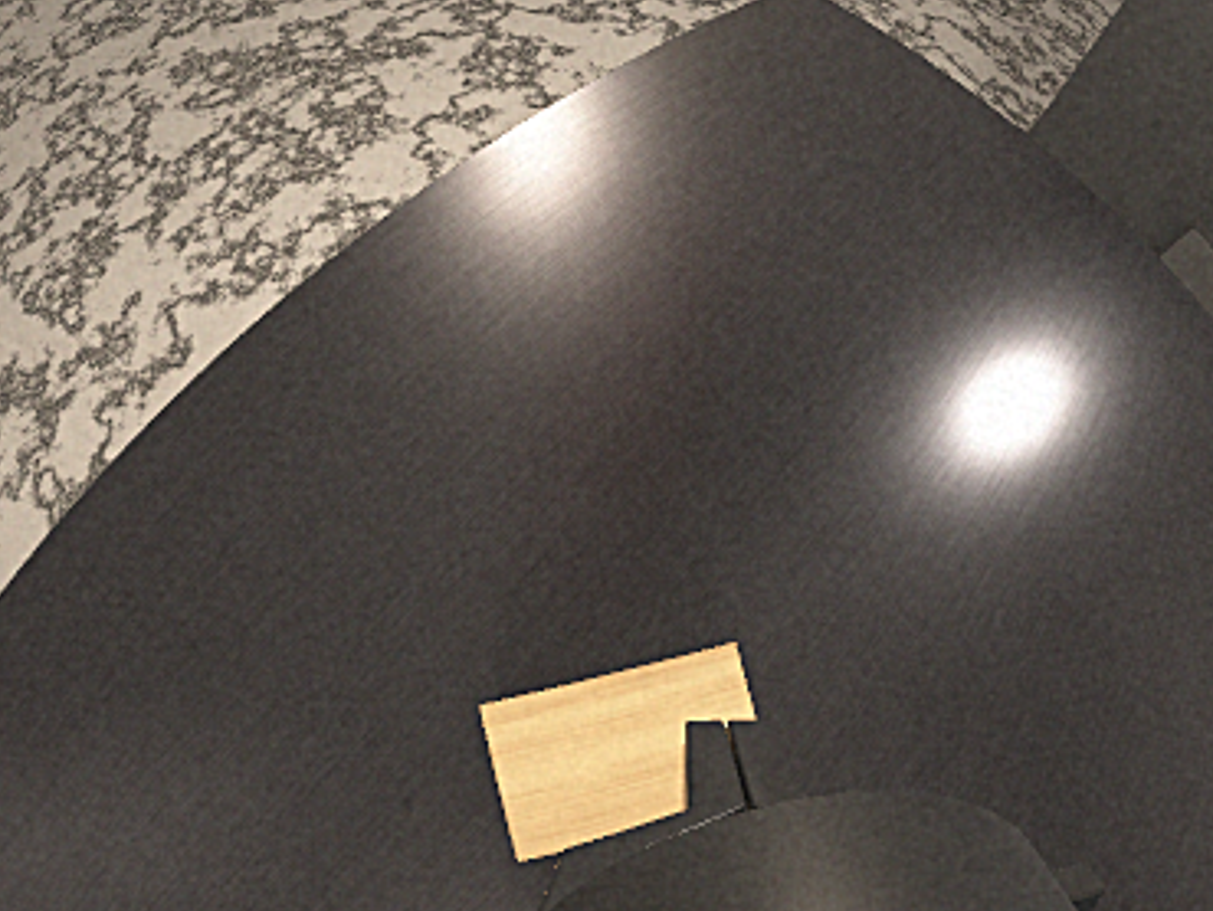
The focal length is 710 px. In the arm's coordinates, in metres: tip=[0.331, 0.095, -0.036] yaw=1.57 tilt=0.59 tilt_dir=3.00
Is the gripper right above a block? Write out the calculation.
Block: pixel (604, 748)
Where the gripper would land: (663, 740)
Offset right in the image ≈ -0.015 m
Offset up in the image ≈ -0.002 m
Image right, in the arm's axes = (cos(yaw), sin(yaw)) = (cos(1.57), sin(1.57)) = (0.001, 1.000)
Image up, in the arm's axes = (-sin(yaw), cos(yaw)) = (-1.000, 0.001)
Move = offset right · image right + offset up · image up = -0.015 · (0.001, 1.000) + (-0.002) · (-1.000, 0.001) = (0.002, -0.015) m
Target = tip + move = (0.331, 0.095) + (0.002, -0.015) = (0.333, 0.080) m
Length of the move = √(0.002² + (-0.015)²) = 0.015 m
Lined up (within 0.02 m)? 0.015 < 0.02, so yes
